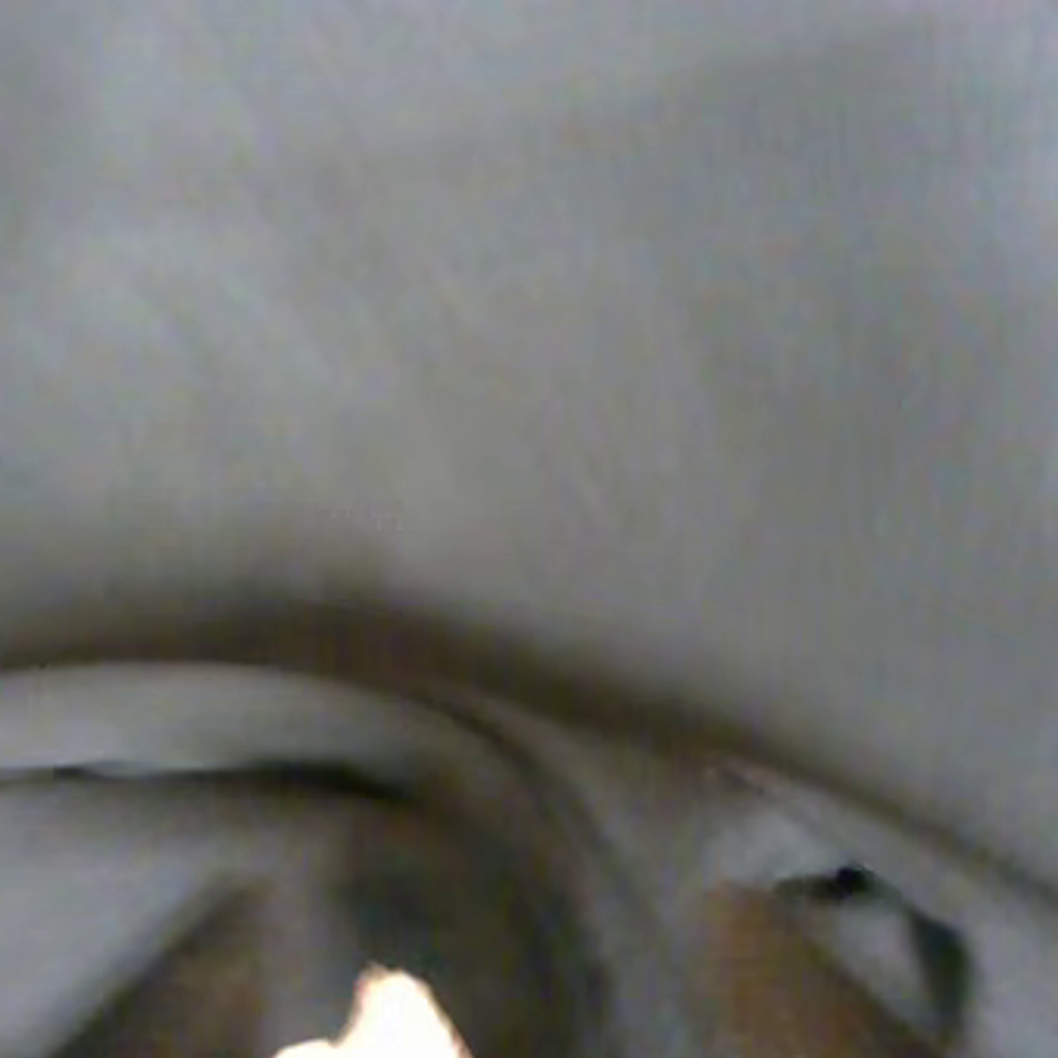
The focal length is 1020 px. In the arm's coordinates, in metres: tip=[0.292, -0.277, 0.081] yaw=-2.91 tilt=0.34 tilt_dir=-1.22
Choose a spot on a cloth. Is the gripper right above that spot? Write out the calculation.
Cloth: at (784, 394)
Where the gripper would land: (516, 702)
Error right in the image ~ 0.047 m
Error up in the image ~ 0.057 m
Image right, in the arm's axes = (cos(yaw), sin(yaw)) = (cos(-2.91), sin(-2.91)) = (-0.973, -0.230)
Image up, in the arm's axes = (-sin(yaw), cos(yaw)) = (0.230, -0.973)
Move = error right * image right + error up * image up = 0.047 * (-0.973, -0.230) + 0.057 * (0.230, -0.973) = (-0.033, -0.066) m
Goal = tip + move = (0.292, -0.277) + (-0.033, -0.066) = (0.259, -0.343) m
Distance to move = sqrt((-0.033)**2 + (-0.066)**2) = 0.074 m
Lined up (within 0.02 m)? 0.074 >= 0.02, so no
